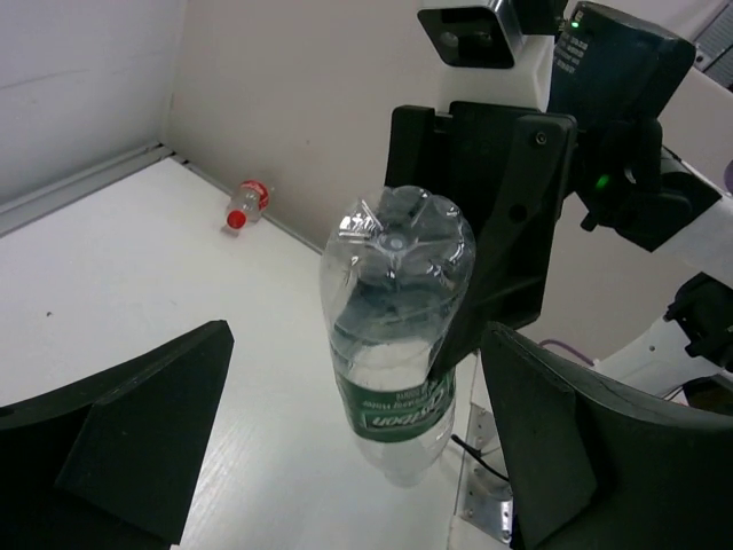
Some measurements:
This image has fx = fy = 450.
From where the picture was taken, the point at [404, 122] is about 0.23 m away.
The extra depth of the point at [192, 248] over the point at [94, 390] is 0.62 m.
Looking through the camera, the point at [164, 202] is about 0.75 m away.
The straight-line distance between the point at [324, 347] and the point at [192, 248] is 0.26 m.
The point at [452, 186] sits 0.24 m from the camera.
